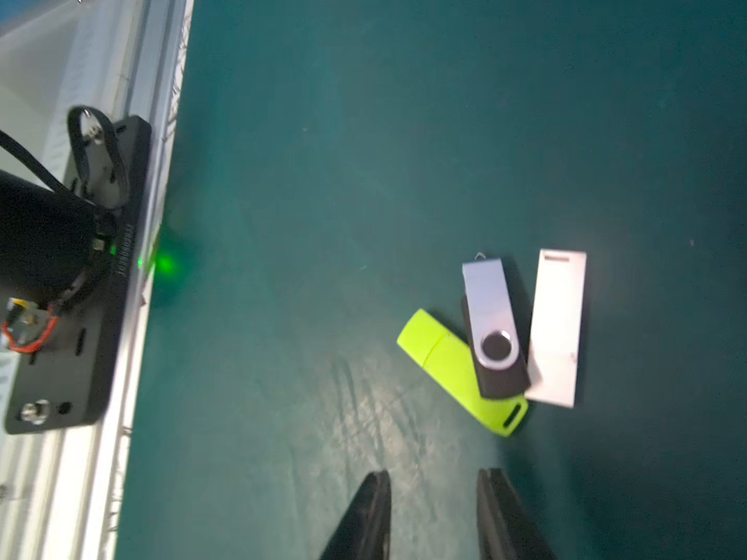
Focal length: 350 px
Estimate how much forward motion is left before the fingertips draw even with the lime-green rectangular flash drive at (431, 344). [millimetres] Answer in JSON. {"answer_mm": 64}
